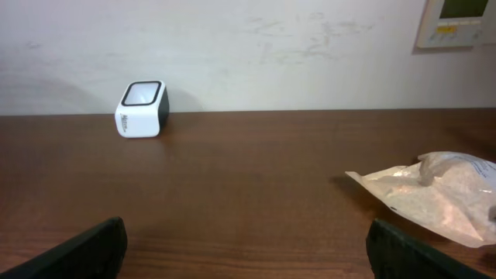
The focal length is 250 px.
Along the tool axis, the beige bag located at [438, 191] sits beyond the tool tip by 17.6 centimeters.
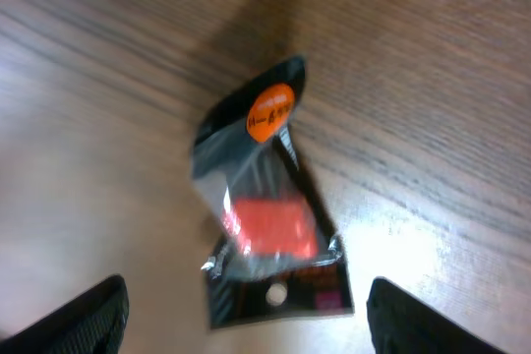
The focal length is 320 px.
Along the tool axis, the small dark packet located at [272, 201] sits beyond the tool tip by 5.3 centimeters.
